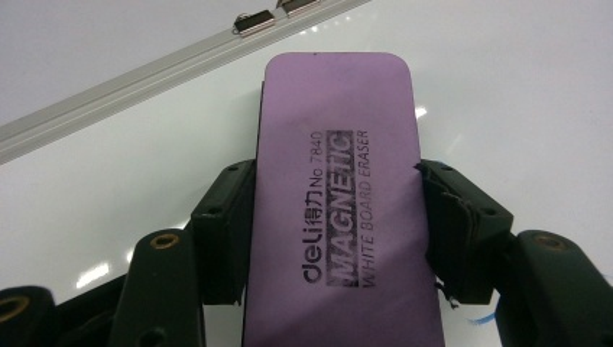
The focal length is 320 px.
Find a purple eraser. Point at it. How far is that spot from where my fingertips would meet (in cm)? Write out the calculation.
Where the fingertips would meet: pixel (333, 194), depth ≈ 11.4 cm
Purple eraser: pixel (341, 292), depth ≈ 7.6 cm
Forward = object depth - fingertip depth = 7.6 - 11.4 = -3.8 cm
Right of the fingertips ≈ -0.1 cm
Down from the fingertips ≈ 2.1 cm
Total distance = sqrt(forward^2 + right^2 + down^2) = sqrt((-3.8)^2 + (-0.1)^2 + 2.1^2) = 4.3 cm
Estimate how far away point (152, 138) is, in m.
0.132
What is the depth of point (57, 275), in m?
0.113
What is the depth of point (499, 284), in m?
0.066
